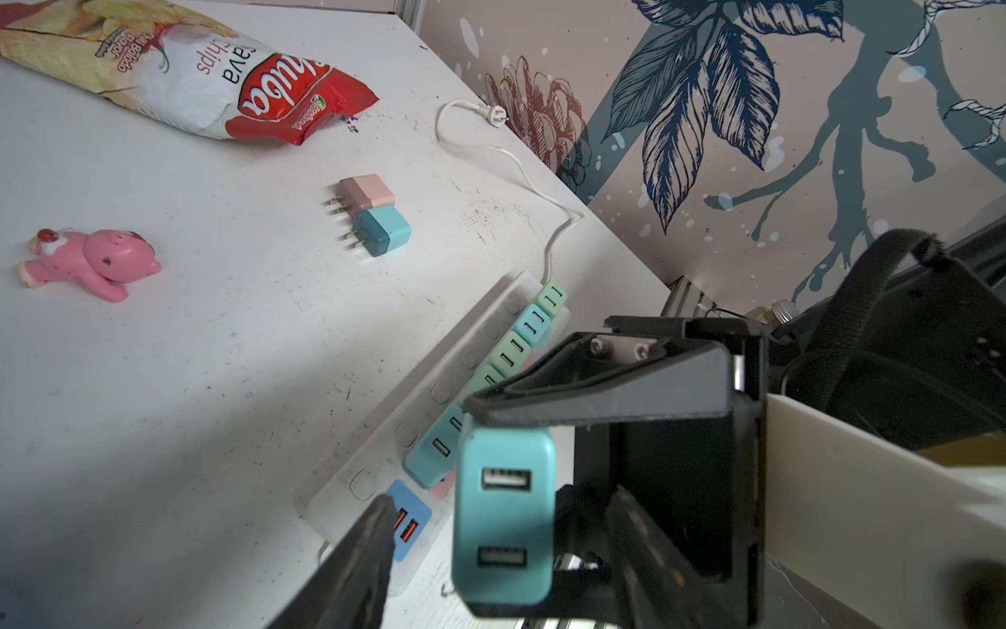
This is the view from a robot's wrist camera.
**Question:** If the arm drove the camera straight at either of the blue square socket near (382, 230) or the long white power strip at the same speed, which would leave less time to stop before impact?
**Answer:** The long white power strip

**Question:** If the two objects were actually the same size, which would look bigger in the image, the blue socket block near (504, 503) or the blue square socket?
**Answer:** The blue socket block

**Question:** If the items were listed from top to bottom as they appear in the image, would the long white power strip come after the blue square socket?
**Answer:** Yes

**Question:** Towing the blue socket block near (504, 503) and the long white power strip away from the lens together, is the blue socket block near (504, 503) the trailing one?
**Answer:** Yes

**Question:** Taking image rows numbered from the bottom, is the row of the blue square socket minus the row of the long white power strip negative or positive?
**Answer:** Positive

